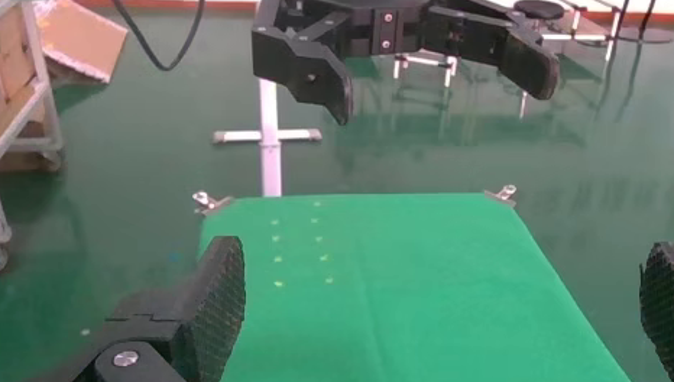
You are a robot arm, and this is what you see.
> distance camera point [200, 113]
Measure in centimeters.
292.2 centimeters
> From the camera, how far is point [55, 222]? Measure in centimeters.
214.8 centimeters
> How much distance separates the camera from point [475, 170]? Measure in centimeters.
267.7 centimeters
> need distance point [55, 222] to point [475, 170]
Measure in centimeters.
160.2 centimeters
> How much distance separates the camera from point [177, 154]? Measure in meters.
2.568 meters
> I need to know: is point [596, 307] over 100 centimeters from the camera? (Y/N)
Y
